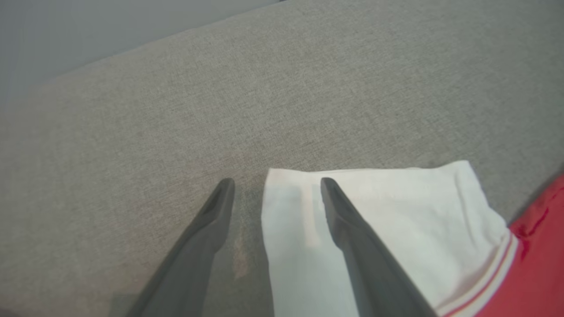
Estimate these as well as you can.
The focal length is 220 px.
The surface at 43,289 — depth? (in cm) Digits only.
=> 10.3
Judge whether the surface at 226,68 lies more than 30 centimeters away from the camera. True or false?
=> false
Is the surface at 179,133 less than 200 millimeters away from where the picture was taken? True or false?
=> true
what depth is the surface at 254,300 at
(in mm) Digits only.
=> 108
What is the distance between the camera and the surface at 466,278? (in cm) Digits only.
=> 11.1
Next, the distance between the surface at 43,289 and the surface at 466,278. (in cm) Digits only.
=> 22.0
